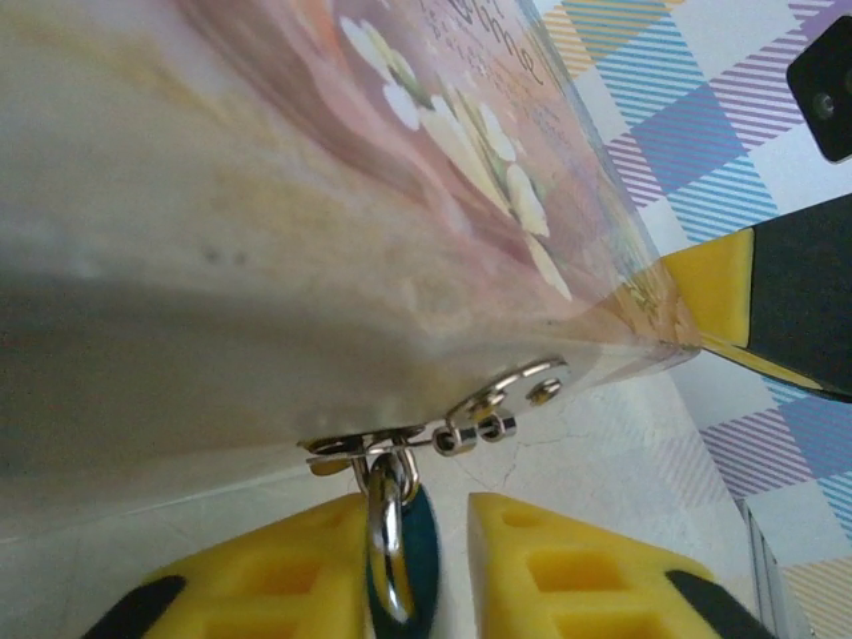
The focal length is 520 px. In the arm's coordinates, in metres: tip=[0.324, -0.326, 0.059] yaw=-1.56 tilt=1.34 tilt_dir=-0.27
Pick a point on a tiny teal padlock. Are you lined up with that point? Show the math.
Tiny teal padlock: pixel (417, 566)
Where the gripper would land if lowered straight down: (422, 519)
Offset right in the picture ≈ -0.002 m
Offset up in the picture ≈ -0.009 m
Picture right, in the arm's axes = (cos(yaw), sin(yaw)) = (cos(-1.56), sin(-1.56)) = (0.011, -1.000)
Picture up, in the arm's axes = (-sin(yaw), cos(yaw)) = (1.000, 0.011)
Move = offset right · picture right + offset up · picture up = -0.002 · (0.011, -1.000) + (-0.009) · (1.000, 0.011) = (-0.009, 0.002) m
Goal = tip + move = (0.324, -0.326) + (-0.009, 0.002) = (0.315, -0.324) m
Distance to move = √((-0.009)² + 0.002²) = 0.009 m
Lined up (within 0.02 m)? 0.009 < 0.02, so yes
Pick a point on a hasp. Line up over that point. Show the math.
Hasp: pixel (466, 421)
Where the gripper would land if lowered straight down: (422, 519)
Offset right in the picture ≈ -0.018 m (measured parallel to the ground, though from here the point appears right of the landing spot)
Offset up in the picture ≈ 0.002 m
Picture right, in the arm's axes = (cos(yaw), sin(yaw)) = (cos(-1.56), sin(-1.56)) = (0.011, -1.000)
Picture up, in the arm's axes = (-sin(yaw), cos(yaw)) = (1.000, 0.011)
Move = offset right · picture right + offset up · picture up = -0.018 · (0.011, -1.000) + 0.002 · (1.000, 0.011) = (0.002, 0.018) m
Goal = tip + move = (0.324, -0.326) + (0.002, 0.018) = (0.326, -0.308) m
Distance to move = √(0.002² + 0.018²) = 0.018 m
Already lined up (within 0.02 m)? 0.018 < 0.02, so yes
